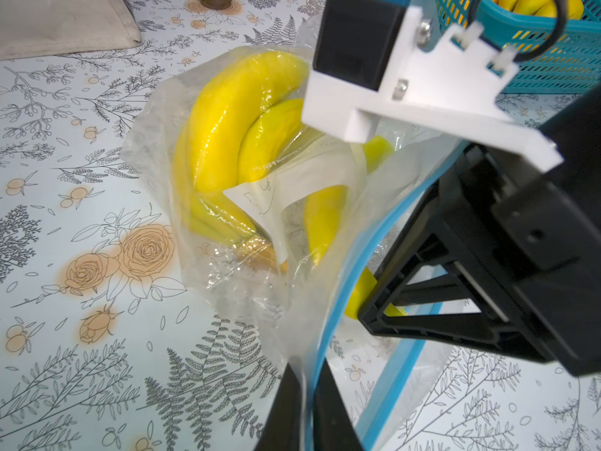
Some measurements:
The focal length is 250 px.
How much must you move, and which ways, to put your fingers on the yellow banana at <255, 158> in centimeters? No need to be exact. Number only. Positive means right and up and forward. -3, 5, 11
